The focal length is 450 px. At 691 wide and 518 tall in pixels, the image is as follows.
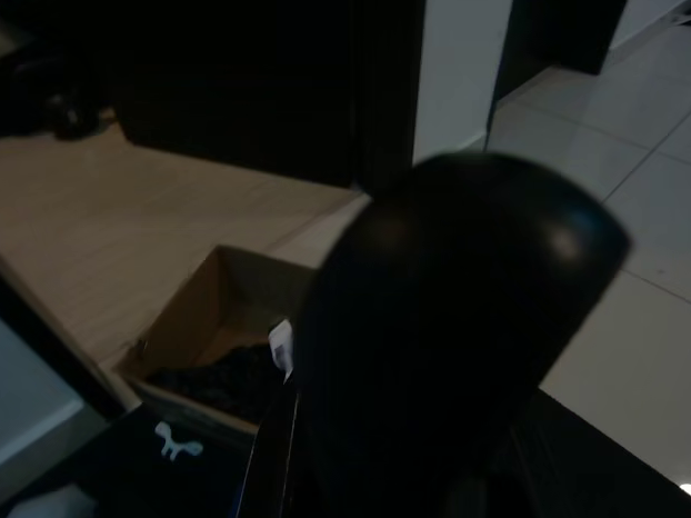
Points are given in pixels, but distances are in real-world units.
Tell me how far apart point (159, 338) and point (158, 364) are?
3.9 cm

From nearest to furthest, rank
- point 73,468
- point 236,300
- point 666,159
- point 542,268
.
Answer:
1. point 542,268
2. point 73,468
3. point 236,300
4. point 666,159

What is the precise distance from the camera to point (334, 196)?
1099mm

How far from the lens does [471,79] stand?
97.8 centimetres

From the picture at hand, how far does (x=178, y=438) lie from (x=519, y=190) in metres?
0.721

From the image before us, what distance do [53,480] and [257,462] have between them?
0.744 metres

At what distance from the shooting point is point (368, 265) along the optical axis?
0.070m

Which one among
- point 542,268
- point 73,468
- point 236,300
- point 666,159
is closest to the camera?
point 542,268

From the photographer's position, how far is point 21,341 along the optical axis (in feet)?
1.773

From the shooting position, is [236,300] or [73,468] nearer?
[73,468]

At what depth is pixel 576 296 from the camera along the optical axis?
62 millimetres

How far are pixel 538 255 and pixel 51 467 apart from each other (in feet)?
2.628

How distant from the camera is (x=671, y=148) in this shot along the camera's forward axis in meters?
1.189

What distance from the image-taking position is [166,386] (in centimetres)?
63.4

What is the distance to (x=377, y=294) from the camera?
2.64 inches

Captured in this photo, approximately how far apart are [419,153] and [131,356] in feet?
2.247

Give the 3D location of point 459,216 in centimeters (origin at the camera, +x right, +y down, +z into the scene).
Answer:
(1.6, -0.6, 6.6)

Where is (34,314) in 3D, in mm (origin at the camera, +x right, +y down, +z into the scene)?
(-367, 65, 529)

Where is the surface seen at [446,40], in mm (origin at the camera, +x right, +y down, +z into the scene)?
(191, -416, 854)

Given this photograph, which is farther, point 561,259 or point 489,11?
point 489,11

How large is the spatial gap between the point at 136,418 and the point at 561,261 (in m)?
0.774

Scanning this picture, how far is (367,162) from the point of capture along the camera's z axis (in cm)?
104.4

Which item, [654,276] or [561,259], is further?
[654,276]
